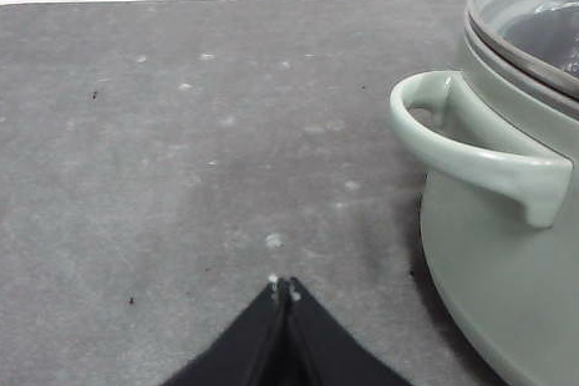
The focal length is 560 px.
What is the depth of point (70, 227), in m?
0.340
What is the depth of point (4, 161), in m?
0.402
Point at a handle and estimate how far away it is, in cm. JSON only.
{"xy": [533, 174], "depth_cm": 16.7}
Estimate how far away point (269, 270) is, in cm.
30.5
